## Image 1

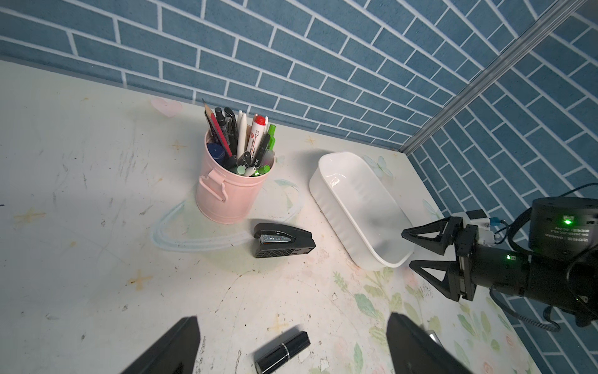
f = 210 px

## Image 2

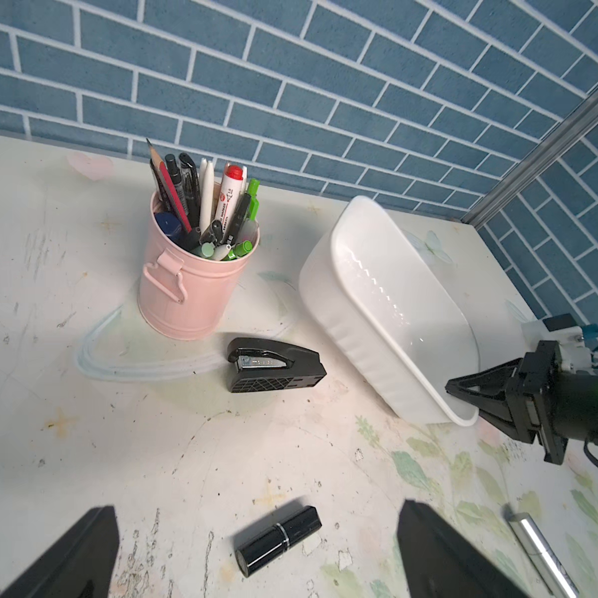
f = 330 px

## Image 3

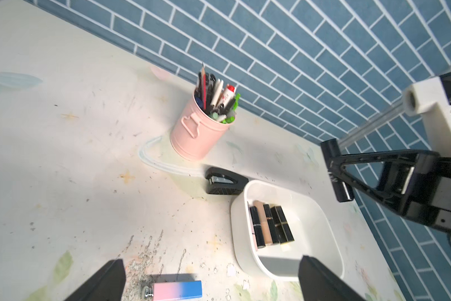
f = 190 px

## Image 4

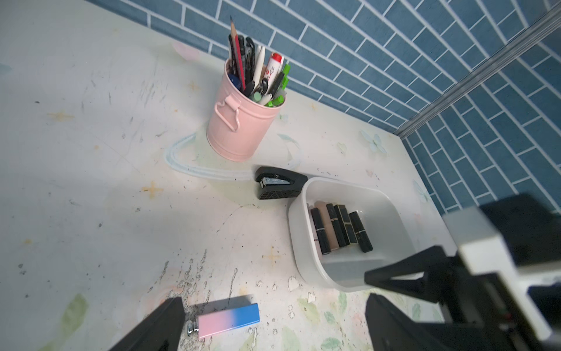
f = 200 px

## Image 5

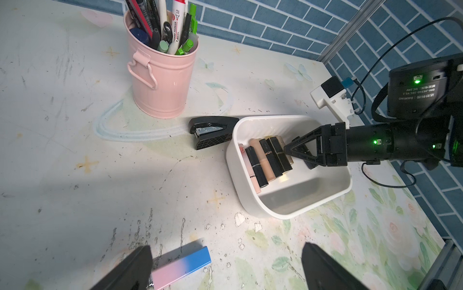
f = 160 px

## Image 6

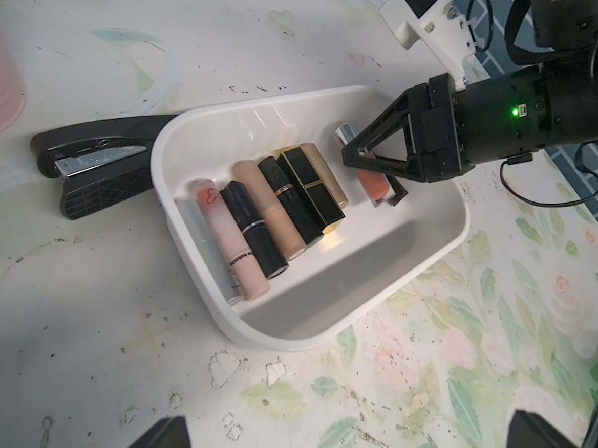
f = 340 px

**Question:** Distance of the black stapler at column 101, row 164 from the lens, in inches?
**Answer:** 8.7

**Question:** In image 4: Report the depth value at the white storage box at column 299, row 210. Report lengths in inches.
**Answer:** 11.5

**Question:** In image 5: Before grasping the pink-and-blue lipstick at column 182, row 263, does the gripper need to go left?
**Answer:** yes

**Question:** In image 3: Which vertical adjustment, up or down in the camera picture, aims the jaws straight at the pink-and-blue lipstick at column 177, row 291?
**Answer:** down

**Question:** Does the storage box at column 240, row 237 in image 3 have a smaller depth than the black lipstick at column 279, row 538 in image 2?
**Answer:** no

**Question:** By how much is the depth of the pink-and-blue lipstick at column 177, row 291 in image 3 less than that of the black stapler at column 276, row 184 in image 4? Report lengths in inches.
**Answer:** 3.1

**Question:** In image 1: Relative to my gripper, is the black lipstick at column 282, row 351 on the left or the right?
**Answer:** left

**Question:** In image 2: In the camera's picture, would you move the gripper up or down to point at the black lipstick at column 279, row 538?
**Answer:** down

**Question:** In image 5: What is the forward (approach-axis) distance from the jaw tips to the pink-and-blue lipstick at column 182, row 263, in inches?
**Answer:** 2.3

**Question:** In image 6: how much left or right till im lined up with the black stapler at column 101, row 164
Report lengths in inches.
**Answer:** left: 6.2

